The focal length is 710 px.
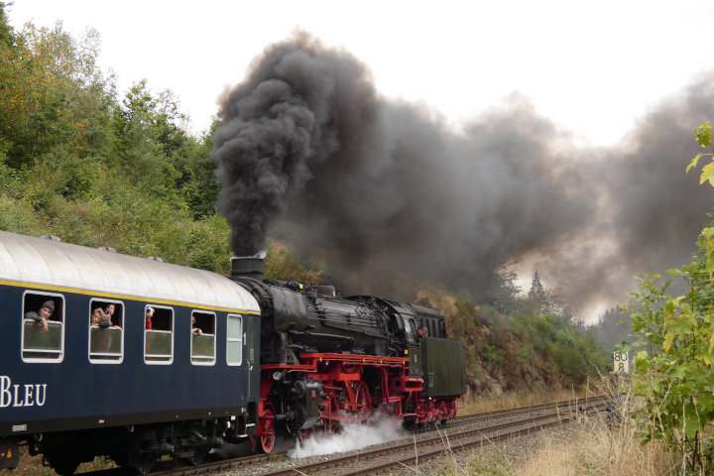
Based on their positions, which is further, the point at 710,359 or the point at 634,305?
the point at 634,305

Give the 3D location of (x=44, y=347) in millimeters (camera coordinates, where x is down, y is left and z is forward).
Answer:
(1209, 3451, 7859)

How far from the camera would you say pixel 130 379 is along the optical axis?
30.1ft

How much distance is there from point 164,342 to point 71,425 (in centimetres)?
193

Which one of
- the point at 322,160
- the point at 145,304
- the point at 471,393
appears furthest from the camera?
the point at 471,393

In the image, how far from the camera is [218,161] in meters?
17.3

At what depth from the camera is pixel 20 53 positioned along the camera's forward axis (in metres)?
26.8

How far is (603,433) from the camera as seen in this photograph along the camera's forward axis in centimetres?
895

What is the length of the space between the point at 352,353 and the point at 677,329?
11.3m

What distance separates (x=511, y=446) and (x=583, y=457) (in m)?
5.19

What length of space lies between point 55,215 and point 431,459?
14304mm

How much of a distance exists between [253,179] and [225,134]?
1737 mm

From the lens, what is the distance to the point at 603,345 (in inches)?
2069

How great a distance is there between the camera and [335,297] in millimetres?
16625

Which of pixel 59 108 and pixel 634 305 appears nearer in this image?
pixel 634 305

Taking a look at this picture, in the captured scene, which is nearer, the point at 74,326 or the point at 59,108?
the point at 74,326

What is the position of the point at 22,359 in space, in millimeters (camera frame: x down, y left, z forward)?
(1285, 3542, 7539)

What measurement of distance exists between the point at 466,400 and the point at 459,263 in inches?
355

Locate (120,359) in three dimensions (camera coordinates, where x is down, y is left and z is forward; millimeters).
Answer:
(1535, 2988, 9000)

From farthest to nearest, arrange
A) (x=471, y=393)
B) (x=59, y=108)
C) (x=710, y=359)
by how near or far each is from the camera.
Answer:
(x=471, y=393)
(x=59, y=108)
(x=710, y=359)

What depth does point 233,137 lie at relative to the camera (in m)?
17.8

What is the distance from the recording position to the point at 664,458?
7562mm

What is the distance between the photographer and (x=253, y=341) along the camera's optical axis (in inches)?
483
